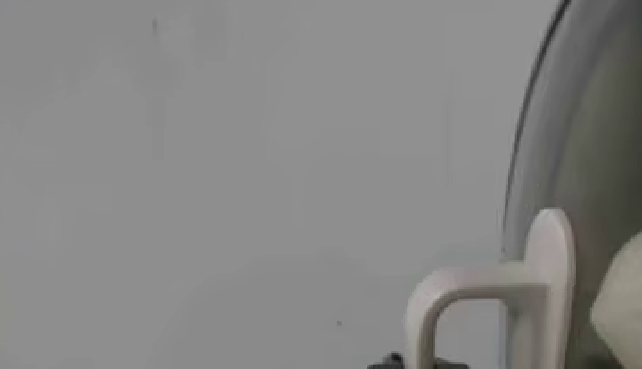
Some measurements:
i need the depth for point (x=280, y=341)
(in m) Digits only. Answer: 0.471
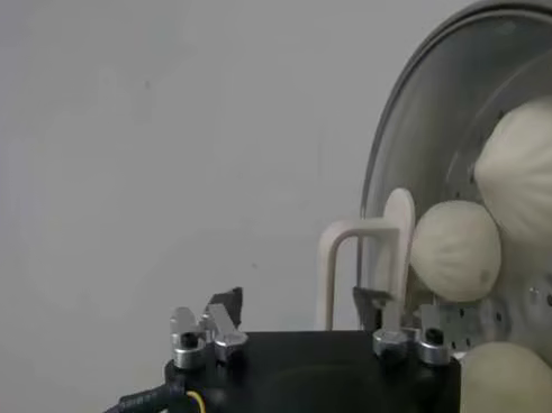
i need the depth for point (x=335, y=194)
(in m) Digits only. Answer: 0.475
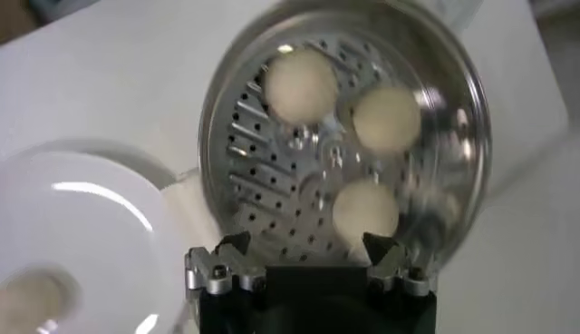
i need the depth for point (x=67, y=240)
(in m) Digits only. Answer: 0.405
